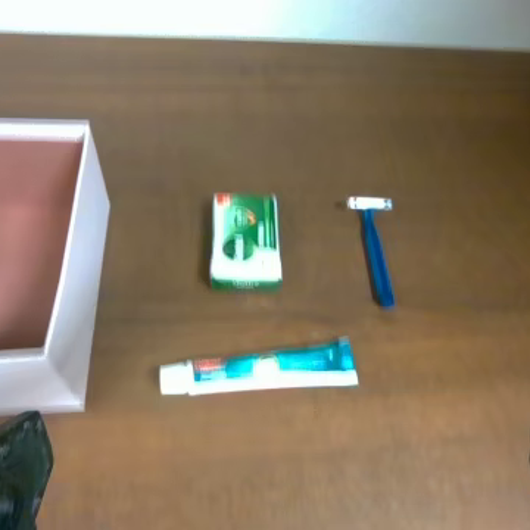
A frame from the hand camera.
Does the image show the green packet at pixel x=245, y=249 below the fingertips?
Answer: No
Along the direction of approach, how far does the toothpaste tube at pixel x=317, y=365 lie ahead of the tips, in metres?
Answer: 0.224 metres
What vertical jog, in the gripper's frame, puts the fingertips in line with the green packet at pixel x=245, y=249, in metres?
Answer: 0.082 metres down
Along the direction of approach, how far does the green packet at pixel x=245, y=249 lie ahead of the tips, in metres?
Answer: 0.292 metres
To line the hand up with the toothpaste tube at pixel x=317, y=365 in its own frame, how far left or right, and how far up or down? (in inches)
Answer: 1.1 inches right, 5.8 inches down
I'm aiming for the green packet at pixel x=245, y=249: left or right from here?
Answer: Left
